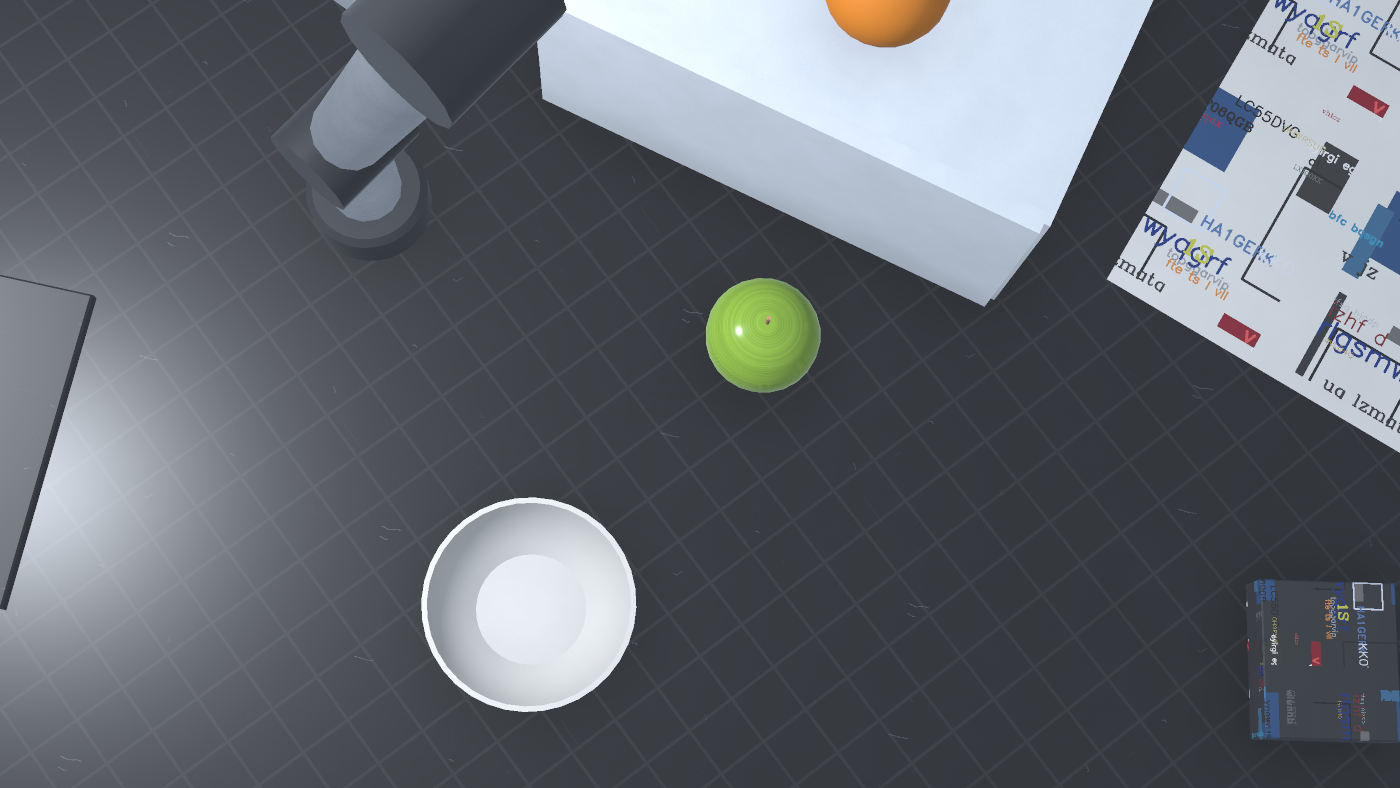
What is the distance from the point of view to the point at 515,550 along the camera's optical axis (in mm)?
1113

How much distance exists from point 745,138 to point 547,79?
134 millimetres

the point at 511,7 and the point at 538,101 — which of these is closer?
the point at 511,7

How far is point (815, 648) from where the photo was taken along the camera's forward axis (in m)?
1.116

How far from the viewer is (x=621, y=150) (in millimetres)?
1171

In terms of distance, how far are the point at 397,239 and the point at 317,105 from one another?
0.124 metres

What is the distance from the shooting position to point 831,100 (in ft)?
3.362

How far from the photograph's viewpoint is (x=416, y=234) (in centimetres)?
114.1

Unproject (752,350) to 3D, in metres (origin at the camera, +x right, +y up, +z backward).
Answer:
(0.029, 0.024, -1.092)

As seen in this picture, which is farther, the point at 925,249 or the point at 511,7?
the point at 925,249

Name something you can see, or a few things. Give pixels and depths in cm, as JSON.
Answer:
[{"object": "box", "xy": [1323, 661], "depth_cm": 110.0}]

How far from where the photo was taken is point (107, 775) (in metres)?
1.084

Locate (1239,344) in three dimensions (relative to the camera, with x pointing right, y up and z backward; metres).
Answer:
(0.319, 0.029, -1.164)

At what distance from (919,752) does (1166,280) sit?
12.46 inches

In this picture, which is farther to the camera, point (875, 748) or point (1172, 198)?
point (1172, 198)

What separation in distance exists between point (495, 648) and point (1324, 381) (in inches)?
20.06

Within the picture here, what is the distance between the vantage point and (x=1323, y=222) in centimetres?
118.2

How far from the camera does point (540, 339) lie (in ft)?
3.758
